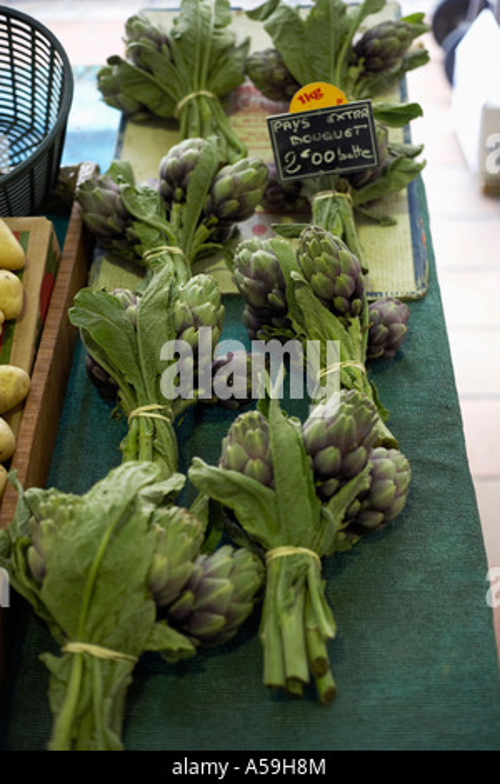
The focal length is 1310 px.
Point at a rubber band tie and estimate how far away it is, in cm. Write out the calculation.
Position in the image: (97, 651)
Edges: (65, 646), (135, 659)
Span in the image = sqrt((135 - 65)**2 + (659 - 646)**2) = 71 px
Real span ~ 5.3 cm
Depth = focal length * real span / span in the image = 1310 * 5.3 / 71 = 97.8 cm
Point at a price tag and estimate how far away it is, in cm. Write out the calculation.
Position in the image: (324, 140)
Edges: (274, 149), (374, 132)
Span in the image = sqrt((374 - 274)**2 + (149 - 132)**2) = 101 px
Real span ~ 10.4 cm
Depth = focal length * real span / span in the image = 1310 * 10.4 / 101 = 134.9 cm
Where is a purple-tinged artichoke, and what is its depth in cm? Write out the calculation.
Position in the image: (340, 441)
Edges: (320, 497), (357, 392)
Span in the image = sqrt((357 - 320)**2 + (497 - 392)**2) = 111 px
Real span ~ 8.8 cm
Depth = focal length * real span / span in the image = 1310 * 8.8 / 111 = 103.9 cm
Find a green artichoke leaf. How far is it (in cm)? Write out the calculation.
Position in the image: (292, 479)
Edges: (275, 397), (304, 546)
Span in the image = sqrt((304 - 275)**2 + (546 - 397)**2) = 152 px
Real span ~ 11.9 cm
Depth = focal length * real span / span in the image = 1310 * 11.9 / 152 = 102.6 cm
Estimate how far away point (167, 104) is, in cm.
155.4
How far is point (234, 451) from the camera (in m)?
1.035
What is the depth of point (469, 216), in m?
1.772
